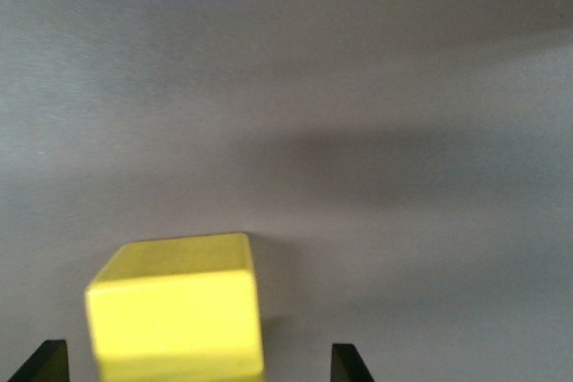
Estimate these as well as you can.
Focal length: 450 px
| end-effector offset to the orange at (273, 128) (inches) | can't see any orange |
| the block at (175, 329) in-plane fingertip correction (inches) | left by 0.2, up by 0.9 |
